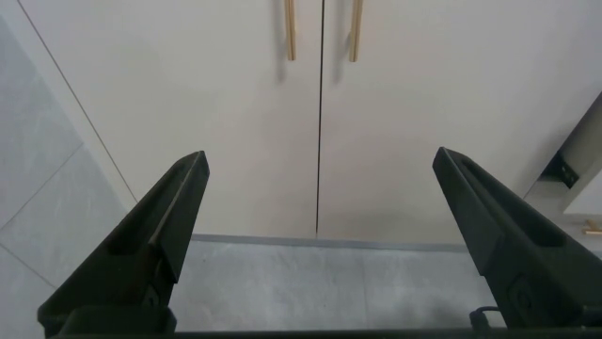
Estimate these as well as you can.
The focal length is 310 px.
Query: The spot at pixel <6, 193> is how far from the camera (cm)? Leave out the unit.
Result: 41.3
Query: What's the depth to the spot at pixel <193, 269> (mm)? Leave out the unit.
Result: 736
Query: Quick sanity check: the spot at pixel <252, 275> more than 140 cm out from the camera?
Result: No
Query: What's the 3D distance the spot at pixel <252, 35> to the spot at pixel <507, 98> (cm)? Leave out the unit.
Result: 35.4
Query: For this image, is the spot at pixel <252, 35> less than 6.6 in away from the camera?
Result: No
